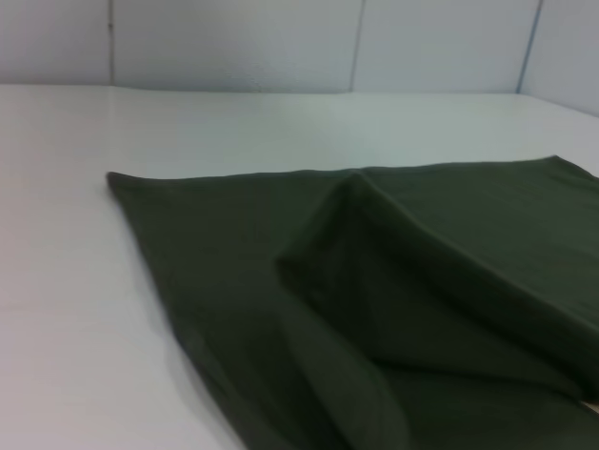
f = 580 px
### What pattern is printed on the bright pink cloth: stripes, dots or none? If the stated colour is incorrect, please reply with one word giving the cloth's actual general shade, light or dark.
Dark

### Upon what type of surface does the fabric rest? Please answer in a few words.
On a flat white surface

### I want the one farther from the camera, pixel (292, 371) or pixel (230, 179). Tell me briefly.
It's pixel (230, 179).

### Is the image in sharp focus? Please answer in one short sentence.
No, the image is somewhat blurry.

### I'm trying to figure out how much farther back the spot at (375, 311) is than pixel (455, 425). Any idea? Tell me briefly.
My estimate is 77 millimeters.

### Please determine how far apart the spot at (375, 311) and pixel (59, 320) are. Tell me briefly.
Somewhere around 176 millimeters.

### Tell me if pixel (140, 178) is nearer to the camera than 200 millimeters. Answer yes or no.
No

